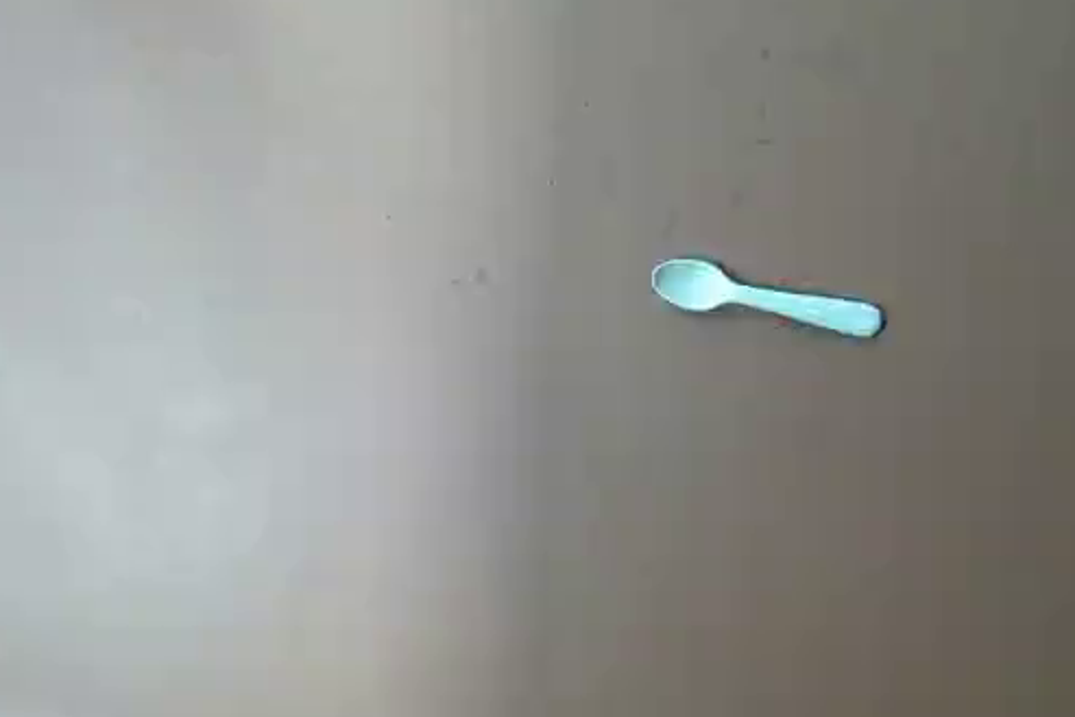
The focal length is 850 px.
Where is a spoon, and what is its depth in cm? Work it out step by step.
Location: (692, 286)
Endpoints: (652, 278), (882, 314)
Span in the image = √((882 − 652)² + (314 − 278)²) = 233 px
Real span ≈ 15.9 cm
Distance = focal length × real span / span in the image = 850 × 15.9 / 233 = 58.0 cm
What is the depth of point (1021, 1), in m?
0.539
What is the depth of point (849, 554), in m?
0.606
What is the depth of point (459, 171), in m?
0.572
